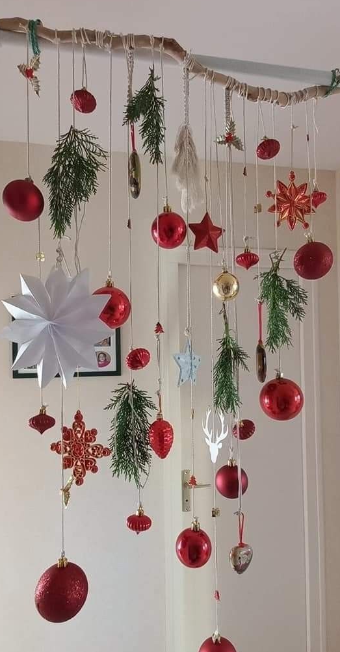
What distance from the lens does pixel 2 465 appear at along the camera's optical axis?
5.36 ft

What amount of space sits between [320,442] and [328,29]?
1.47 m

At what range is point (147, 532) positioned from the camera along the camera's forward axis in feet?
5.59

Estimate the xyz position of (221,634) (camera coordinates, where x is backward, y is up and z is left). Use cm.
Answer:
(-176, -125, -21)

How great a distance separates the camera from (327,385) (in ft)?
6.39

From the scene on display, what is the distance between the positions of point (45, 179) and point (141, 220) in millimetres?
1190

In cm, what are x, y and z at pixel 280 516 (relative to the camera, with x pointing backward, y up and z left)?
(-187, -81, -47)

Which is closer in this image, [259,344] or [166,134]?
[259,344]

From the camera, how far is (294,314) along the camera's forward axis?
74 centimetres

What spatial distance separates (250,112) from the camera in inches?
59.1

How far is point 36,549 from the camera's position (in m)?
1.63

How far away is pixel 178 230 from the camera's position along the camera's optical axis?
650 mm

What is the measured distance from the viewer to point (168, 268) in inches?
71.1

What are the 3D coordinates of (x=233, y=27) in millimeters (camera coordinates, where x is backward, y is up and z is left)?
(-1140, 729, -154)

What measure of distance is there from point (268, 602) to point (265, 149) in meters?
1.82

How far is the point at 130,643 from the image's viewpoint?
166 centimetres

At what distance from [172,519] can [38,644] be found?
0.66 meters

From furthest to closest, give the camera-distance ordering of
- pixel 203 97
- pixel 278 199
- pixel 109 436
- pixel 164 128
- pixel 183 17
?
pixel 109 436 > pixel 203 97 > pixel 183 17 > pixel 278 199 > pixel 164 128

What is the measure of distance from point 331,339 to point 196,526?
4.90 feet

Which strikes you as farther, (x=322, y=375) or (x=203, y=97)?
(x=322, y=375)

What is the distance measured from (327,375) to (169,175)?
42.2 inches

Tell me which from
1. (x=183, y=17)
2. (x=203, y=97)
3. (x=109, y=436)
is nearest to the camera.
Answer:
(x=183, y=17)

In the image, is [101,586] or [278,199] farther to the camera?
[101,586]
